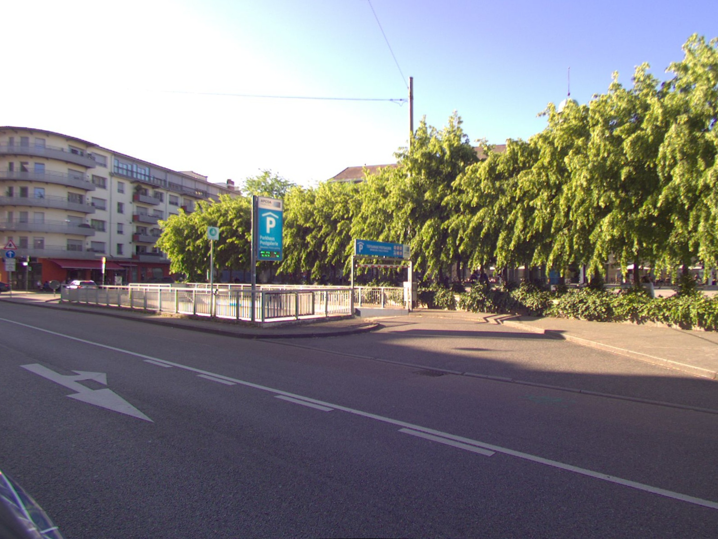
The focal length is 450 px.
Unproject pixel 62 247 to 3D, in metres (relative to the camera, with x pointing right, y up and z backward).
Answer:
(-35.65, 2.61, -54.54)

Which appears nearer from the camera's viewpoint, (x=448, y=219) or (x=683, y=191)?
(x=683, y=191)

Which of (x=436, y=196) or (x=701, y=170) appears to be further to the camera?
(x=436, y=196)

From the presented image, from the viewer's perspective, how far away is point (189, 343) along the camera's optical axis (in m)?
11.0

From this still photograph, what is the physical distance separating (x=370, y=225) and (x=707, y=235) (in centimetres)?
1415

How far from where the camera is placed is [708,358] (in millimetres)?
8116

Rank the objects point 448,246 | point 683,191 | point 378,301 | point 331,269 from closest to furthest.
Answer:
point 683,191 → point 448,246 → point 378,301 → point 331,269

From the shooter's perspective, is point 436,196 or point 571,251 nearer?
point 571,251

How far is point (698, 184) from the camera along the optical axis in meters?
11.1

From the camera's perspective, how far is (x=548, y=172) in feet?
49.1

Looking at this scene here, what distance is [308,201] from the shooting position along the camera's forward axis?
30027 mm

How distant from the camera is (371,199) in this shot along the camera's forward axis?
24.2m

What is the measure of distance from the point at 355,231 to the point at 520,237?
10.7 m

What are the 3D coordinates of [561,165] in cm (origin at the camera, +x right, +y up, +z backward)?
(677, 339, -1482)

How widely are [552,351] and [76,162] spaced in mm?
61233

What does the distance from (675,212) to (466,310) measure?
27.1 feet

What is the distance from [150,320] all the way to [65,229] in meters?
46.6

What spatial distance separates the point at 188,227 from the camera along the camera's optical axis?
35.9m

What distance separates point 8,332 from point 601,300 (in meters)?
17.7

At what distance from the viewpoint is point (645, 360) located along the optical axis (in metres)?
8.54

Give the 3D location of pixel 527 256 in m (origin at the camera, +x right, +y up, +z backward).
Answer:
(6.14, 0.47, -16.12)

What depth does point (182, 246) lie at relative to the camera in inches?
1405

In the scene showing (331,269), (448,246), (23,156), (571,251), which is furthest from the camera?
(23,156)
